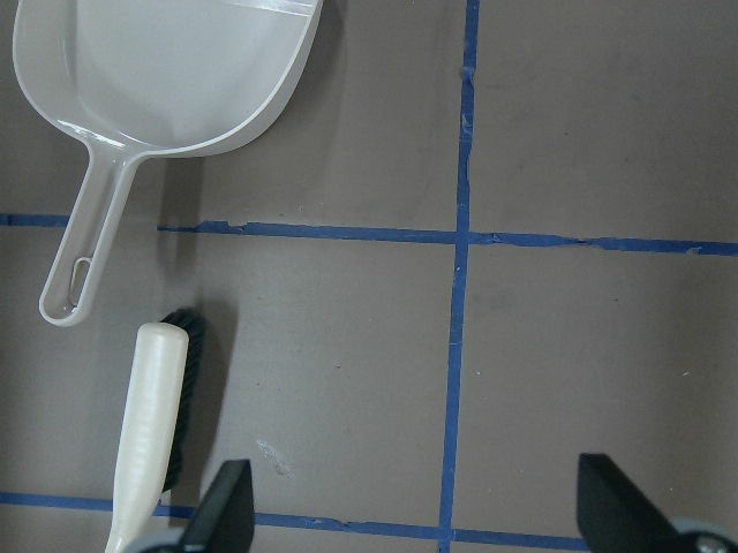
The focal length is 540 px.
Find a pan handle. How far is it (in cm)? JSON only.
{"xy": [65, 304], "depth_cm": 36.3}
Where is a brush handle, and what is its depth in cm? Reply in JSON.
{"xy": [159, 357], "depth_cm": 39.0}
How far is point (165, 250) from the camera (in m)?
0.443
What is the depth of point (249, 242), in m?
0.438
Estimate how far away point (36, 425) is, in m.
0.454
